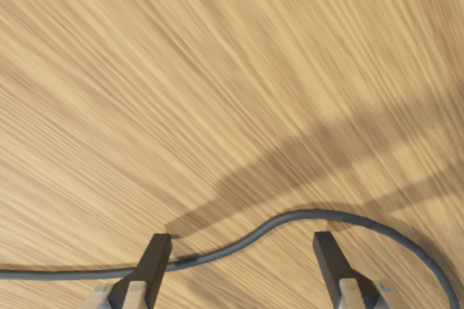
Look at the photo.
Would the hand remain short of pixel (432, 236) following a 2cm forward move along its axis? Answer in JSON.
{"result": false}

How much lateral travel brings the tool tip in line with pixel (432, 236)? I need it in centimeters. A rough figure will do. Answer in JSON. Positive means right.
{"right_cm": 11}

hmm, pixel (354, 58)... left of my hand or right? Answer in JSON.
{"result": "right"}

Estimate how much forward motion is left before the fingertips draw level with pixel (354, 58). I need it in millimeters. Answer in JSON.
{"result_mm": 6}

